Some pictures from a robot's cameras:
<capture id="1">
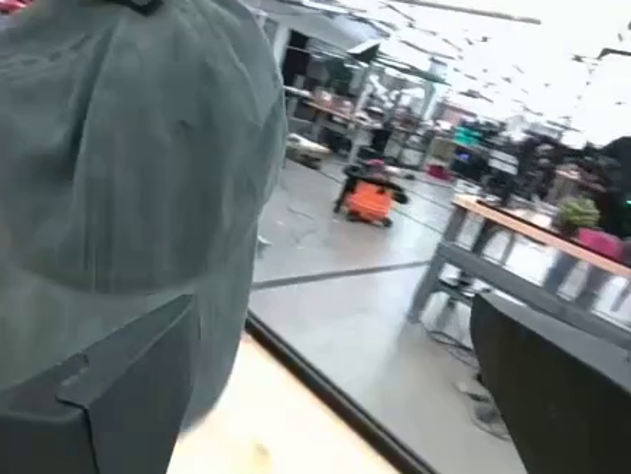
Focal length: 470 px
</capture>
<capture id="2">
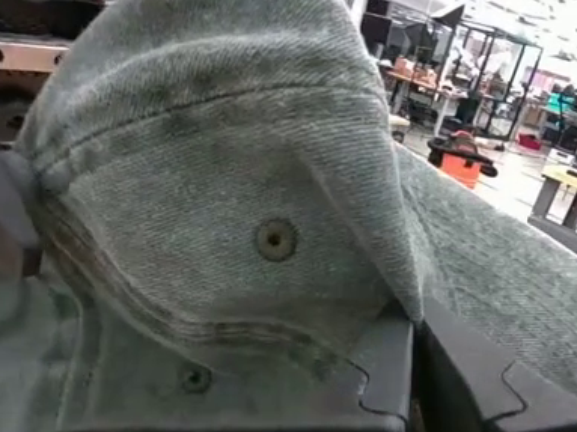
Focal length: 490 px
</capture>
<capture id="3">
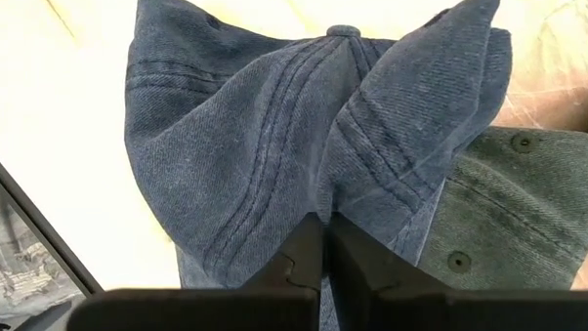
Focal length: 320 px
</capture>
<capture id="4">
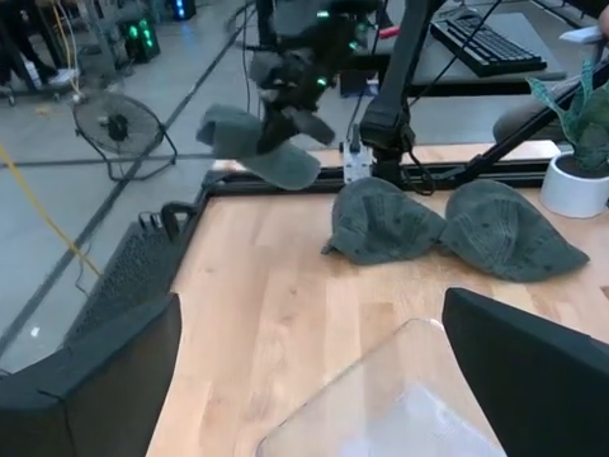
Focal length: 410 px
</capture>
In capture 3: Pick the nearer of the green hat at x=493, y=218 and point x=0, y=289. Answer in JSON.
{"value": "green hat at x=493, y=218"}
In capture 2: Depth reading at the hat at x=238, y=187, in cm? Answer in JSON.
{"value_cm": 11}
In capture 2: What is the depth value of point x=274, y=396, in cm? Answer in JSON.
{"value_cm": 12}
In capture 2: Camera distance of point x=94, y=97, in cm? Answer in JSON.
{"value_cm": 12}
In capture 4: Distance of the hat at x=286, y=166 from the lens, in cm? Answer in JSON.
{"value_cm": 60}
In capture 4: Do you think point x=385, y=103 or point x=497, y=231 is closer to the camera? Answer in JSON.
{"value": "point x=497, y=231"}
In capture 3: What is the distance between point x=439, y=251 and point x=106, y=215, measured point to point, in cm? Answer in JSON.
{"value_cm": 22}
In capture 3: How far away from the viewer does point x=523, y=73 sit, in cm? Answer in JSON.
{"value_cm": 16}
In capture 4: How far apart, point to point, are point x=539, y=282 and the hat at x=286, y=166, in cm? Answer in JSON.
{"value_cm": 40}
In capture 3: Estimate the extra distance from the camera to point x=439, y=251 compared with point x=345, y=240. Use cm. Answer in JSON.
{"value_cm": 6}
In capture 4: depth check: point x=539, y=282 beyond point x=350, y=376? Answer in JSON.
{"value": true}
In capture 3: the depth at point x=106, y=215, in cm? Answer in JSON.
{"value_cm": 23}
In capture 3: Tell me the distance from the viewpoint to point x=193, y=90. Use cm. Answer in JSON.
{"value_cm": 15}
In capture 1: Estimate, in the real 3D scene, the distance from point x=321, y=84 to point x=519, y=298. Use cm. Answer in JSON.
{"value_cm": 390}
